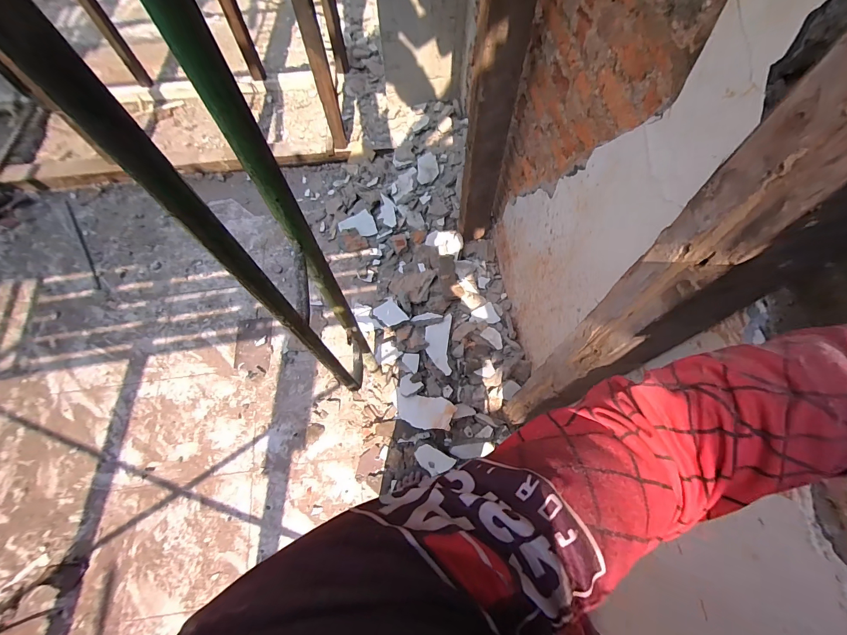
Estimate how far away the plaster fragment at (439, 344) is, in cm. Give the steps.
Edge pixels: (448, 314), (447, 375)
Real span ≈ 24.0 cm
Span in pixels = sqrt((448 - 447)^2 + (375 - 314)^2) = 61 px
Focal length ≈ 360 px
Distance from the camera = focal length * real span / span in pixels = 360 * 24.0 / 61 = 141.6 cm
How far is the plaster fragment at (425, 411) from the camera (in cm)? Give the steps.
Edge pixels: (394, 404), (456, 410)
Real span ≈ 23.2 cm
Span in pixels = sqrt((456 - 394)^2 + (410 - 404)^2) = 62 px
Distance from the camera = focal length * real span / span in pixels = 360 * 23.2 / 62 = 134.7 cm
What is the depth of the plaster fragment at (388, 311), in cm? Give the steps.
Edge pixels: (387, 299), (407, 321)
Real span ≈ 12.3 cm
Span in pixels = sqrt((407 - 387)^2 + (321 - 299)^2) = 30 px
Distance from the camera = focal length * real span / span in pixels = 360 * 12.3 / 30 = 147.6 cm
